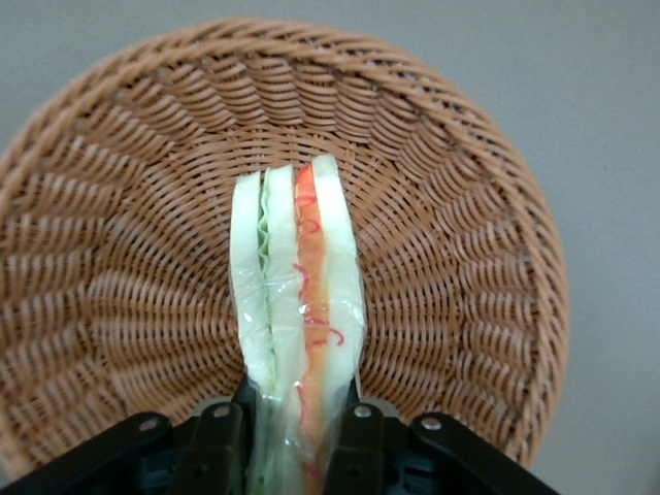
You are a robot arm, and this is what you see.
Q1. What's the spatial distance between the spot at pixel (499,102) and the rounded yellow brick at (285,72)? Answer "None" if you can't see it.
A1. None

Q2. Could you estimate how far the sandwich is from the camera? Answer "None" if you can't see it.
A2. Around 15.0 cm.

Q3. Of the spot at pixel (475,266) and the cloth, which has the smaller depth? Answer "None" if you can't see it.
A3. None

